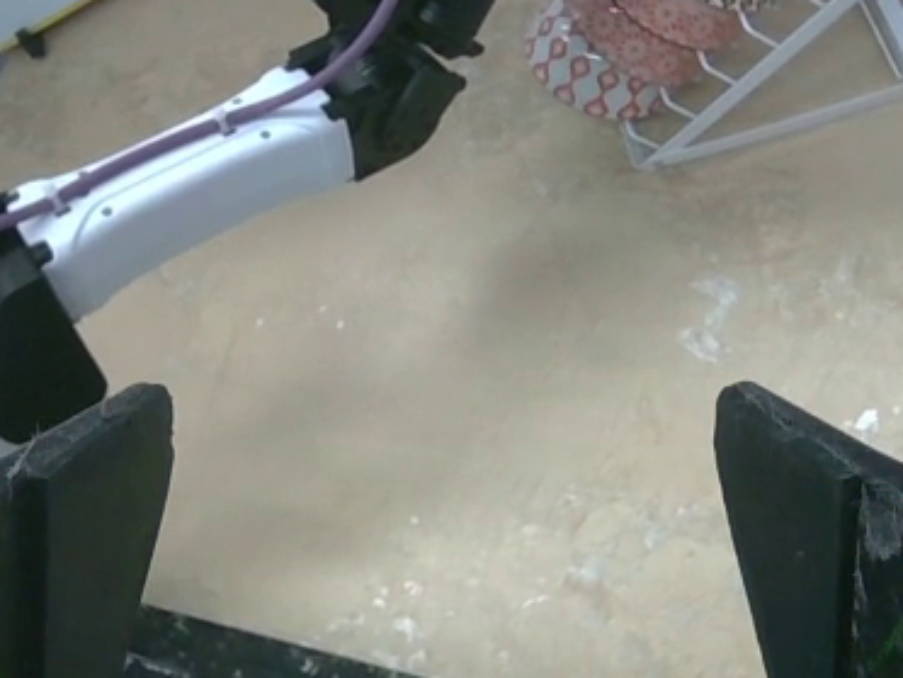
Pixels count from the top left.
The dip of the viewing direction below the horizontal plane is 61°.
